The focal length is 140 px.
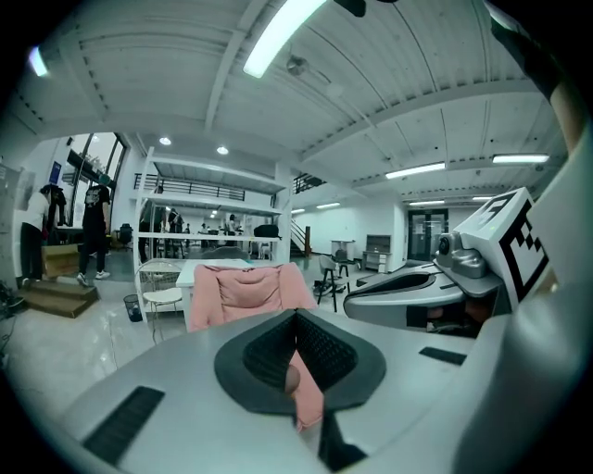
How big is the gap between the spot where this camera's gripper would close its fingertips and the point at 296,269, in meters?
0.850

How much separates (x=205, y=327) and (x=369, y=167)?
4.056m

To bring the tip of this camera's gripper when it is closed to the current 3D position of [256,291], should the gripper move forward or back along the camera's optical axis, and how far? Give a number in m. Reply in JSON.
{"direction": "forward", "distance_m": 0.670}

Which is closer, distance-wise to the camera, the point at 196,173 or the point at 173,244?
the point at 196,173

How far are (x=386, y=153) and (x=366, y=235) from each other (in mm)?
2955

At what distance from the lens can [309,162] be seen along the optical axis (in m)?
3.058

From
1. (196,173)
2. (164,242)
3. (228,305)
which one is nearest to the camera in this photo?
(228,305)

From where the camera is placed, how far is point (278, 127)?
206.4cm

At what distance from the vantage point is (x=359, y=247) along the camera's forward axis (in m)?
4.880

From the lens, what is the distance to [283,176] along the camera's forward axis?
2.738 m

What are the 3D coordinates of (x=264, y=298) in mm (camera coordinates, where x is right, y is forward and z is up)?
(-184, 797, -373)

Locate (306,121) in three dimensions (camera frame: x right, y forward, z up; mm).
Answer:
(183, 1904, 1885)

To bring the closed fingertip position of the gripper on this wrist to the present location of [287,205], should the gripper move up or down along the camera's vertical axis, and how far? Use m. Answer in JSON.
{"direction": "up", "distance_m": 0.568}

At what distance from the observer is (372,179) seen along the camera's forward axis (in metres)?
3.518

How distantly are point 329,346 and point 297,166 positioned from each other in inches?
130.78

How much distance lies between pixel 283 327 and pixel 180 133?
118.28 inches

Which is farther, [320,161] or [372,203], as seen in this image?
[372,203]

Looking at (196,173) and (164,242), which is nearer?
(196,173)

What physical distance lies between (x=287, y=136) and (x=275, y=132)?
23.8 centimetres

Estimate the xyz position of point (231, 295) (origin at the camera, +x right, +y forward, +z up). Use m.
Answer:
(-0.353, 0.706, -0.327)

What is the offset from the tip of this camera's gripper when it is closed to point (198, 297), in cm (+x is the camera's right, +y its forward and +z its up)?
(-46.4, 44.9, -23.5)

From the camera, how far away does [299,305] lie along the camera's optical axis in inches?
30.14

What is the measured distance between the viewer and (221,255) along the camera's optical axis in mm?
2120

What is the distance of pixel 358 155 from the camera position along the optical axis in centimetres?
269.5

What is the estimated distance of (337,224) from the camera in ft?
17.796

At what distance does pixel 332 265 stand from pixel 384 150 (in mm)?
2537

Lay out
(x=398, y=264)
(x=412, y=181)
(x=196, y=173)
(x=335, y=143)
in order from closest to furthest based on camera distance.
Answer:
(x=196, y=173)
(x=335, y=143)
(x=412, y=181)
(x=398, y=264)
